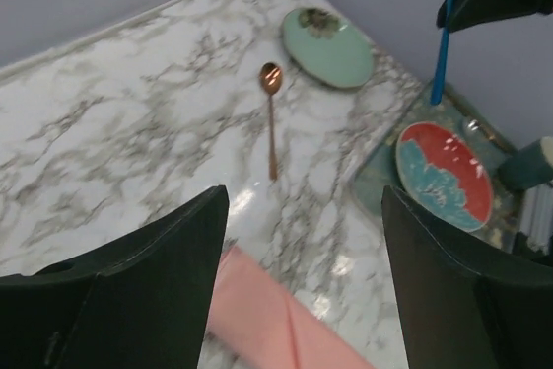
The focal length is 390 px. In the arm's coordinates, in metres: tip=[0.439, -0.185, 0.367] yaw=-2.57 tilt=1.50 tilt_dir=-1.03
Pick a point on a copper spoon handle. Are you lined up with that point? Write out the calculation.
Copper spoon handle: at (272, 141)
Where the gripper would land, going straight down: (166, 336)
Gap right in the image ≈ 0.094 m
Gap up in the image ≈ 0.278 m
Image right, in the arm's axes = (cos(yaw), sin(yaw)) = (cos(-2.57), sin(-2.57)) = (-0.841, -0.541)
Image up, in the arm's axes = (-sin(yaw), cos(yaw)) = (0.541, -0.841)
Move = gap right * image right + gap up * image up = 0.094 * (-0.841, -0.541) + 0.278 * (0.541, -0.841) = (0.071, -0.285) m
Goal = tip + move = (0.439, -0.185) + (0.071, -0.285) = (0.510, -0.470) m
Distance to move = sqrt(0.071^2 + (-0.285)^2) = 0.294 m
Lined up (within 0.02 m)? 0.294 >= 0.02, so no
